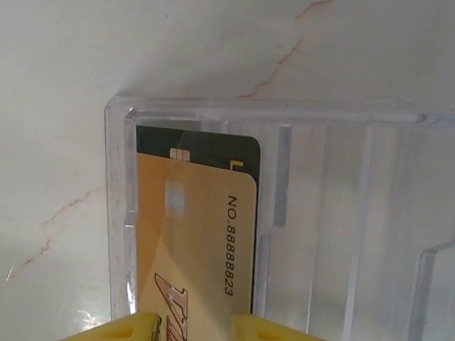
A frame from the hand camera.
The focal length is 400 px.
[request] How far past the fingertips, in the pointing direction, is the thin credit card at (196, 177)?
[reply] 0.8 in ahead.
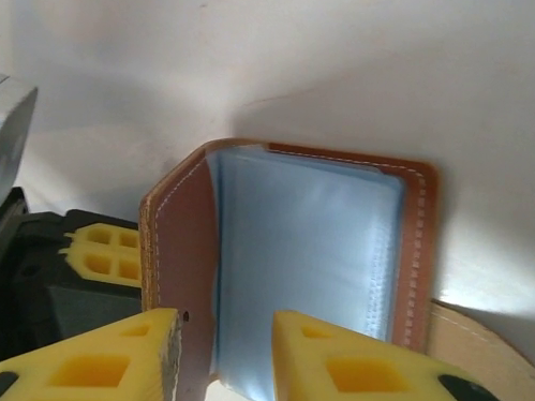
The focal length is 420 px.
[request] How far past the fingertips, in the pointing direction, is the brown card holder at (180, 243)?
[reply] 1.7 in ahead.
